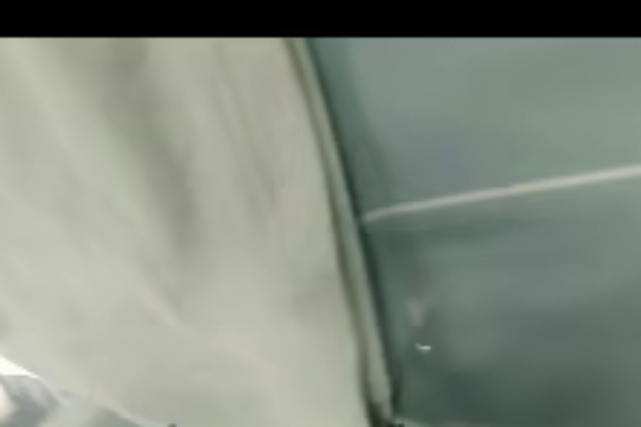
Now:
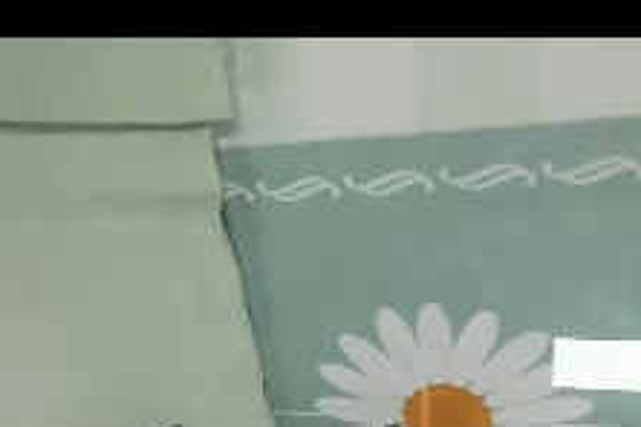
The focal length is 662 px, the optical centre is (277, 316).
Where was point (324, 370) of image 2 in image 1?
out of view
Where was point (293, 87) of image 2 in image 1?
out of view
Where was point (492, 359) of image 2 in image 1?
out of view
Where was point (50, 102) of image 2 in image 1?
out of view
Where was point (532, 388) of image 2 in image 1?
out of view
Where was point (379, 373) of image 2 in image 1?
out of view
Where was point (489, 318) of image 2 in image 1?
out of view
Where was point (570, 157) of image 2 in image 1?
out of view
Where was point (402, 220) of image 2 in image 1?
out of view
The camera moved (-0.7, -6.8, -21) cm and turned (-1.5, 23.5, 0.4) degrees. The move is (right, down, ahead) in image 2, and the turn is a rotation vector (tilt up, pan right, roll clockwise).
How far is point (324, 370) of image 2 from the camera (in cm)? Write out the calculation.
Match in image 1: out of view, so can't triangulate
Estimated depth ≈ 31.0 cm
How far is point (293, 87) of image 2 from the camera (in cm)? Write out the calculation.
Match in image 1: out of view, so can't triangulate
Estimated depth ≈ 24.5 cm
